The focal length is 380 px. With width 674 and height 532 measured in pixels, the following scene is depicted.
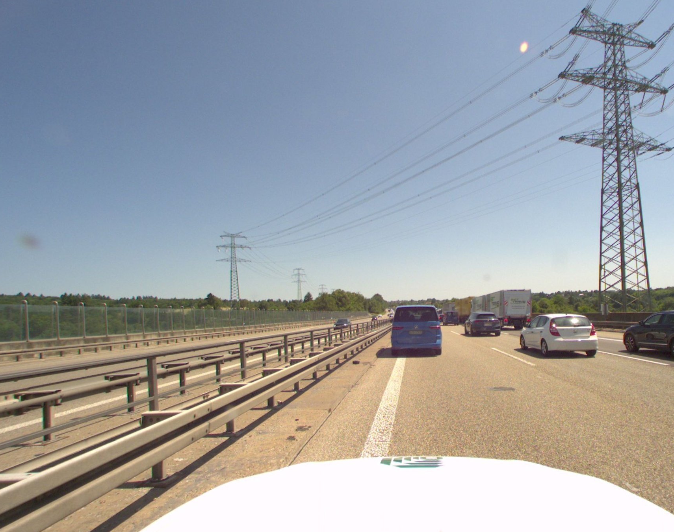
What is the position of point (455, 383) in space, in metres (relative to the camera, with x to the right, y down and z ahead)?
(2.57, 2.48, 7.66)

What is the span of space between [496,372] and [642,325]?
720 centimetres

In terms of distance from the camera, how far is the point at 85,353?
1196 inches

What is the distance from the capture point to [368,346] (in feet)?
57.6

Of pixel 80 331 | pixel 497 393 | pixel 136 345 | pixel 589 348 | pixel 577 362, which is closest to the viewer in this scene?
pixel 497 393

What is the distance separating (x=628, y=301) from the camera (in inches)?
2404

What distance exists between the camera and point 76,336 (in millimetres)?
30926

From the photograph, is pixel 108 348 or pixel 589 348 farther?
pixel 108 348

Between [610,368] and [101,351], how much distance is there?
33951mm

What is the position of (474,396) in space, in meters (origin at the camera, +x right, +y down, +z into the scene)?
(2.50, 2.31, 6.35)

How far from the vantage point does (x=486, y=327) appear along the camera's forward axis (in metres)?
23.7

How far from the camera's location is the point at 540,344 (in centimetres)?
1237

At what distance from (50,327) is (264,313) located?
118ft

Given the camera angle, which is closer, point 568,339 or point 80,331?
point 568,339

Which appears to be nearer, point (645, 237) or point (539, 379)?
point (539, 379)

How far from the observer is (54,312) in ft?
95.3

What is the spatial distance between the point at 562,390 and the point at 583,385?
0.87 m

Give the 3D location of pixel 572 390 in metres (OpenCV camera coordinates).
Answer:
(4.47, 2.30, 6.35)

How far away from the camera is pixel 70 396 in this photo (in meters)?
5.43

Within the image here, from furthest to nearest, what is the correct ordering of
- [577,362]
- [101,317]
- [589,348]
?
[101,317], [589,348], [577,362]

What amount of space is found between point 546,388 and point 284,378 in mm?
4994

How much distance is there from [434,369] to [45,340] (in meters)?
27.9

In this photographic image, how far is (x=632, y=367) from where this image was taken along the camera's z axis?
8.69m
